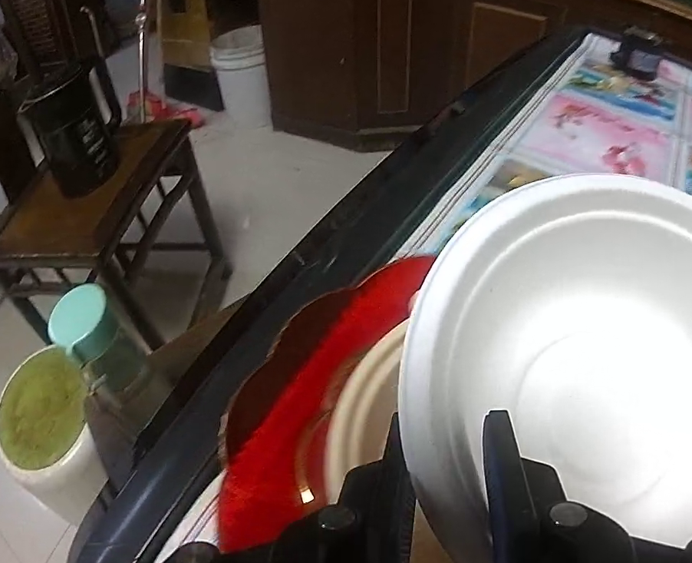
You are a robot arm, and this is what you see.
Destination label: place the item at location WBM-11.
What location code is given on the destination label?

WBM-11

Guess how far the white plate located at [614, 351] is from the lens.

Roughly 13.4 cm.

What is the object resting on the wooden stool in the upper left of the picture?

A black jug with a handle

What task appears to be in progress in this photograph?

A gripper appears to be moving a piece of white tableware over a table.

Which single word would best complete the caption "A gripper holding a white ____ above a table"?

Bowl

